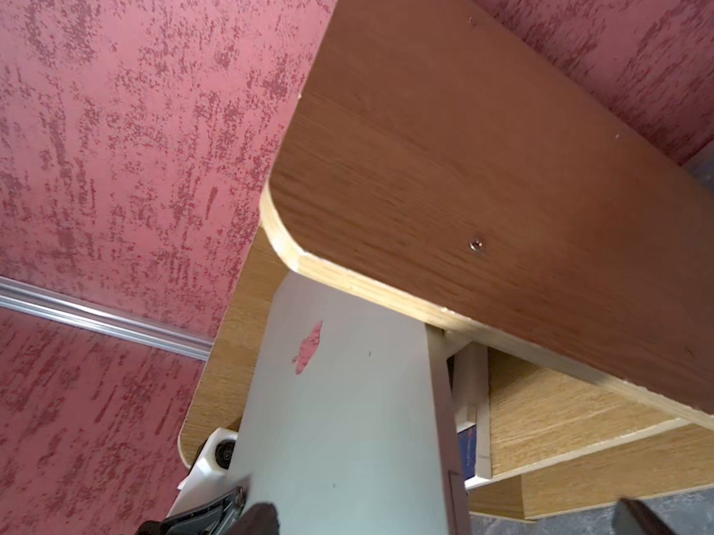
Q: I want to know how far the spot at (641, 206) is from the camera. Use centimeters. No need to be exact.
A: roughly 26 centimeters
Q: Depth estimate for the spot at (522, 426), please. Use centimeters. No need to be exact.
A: roughly 30 centimeters
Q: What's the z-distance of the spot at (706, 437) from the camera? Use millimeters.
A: roughly 294 millimeters
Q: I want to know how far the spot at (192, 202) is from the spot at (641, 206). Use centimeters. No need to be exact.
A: roughly 55 centimeters
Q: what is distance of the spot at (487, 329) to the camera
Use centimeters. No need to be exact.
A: roughly 14 centimeters
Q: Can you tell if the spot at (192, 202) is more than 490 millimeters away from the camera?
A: yes
